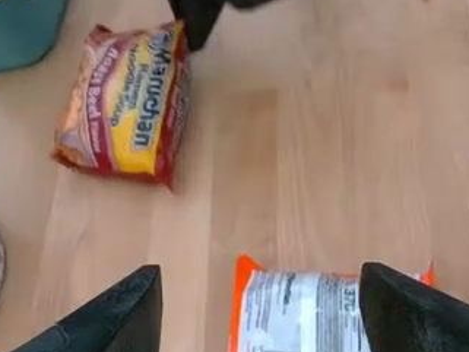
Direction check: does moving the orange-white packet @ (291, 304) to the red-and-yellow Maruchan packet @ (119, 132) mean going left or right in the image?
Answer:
left
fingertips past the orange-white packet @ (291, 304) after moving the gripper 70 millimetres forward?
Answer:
no
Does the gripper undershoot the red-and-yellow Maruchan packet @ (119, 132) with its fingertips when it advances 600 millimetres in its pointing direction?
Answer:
no
